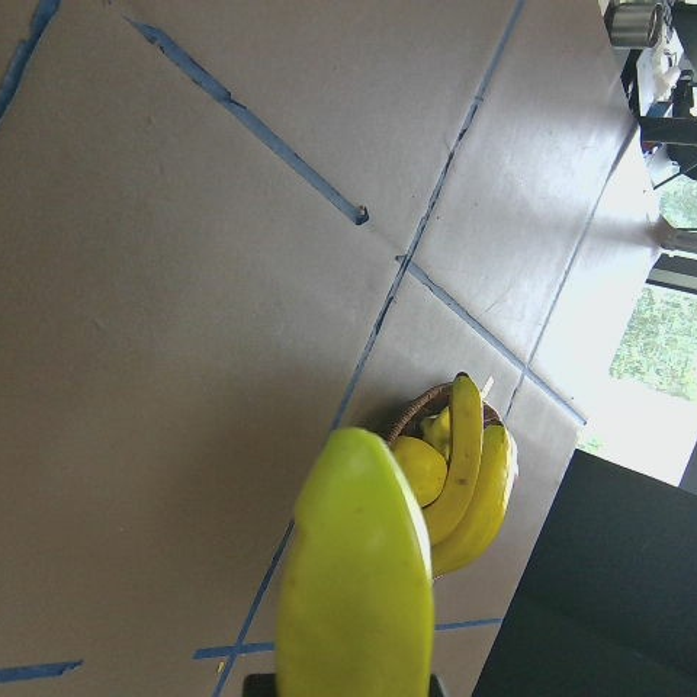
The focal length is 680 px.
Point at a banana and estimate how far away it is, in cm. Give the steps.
Pixel: (484, 519)
Opposite edges: (451, 571), (511, 438)
Apparent span = sqrt((511 - 451)^2 + (571 - 438)^2) = 146 px
Real span ≈ 15.5 cm
Depth = focal length * real span / apparent span = 680 * 15.5 / 146 = 72.2 cm
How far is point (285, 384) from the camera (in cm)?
56.1
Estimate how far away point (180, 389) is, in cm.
47.6
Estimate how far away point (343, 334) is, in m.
0.602
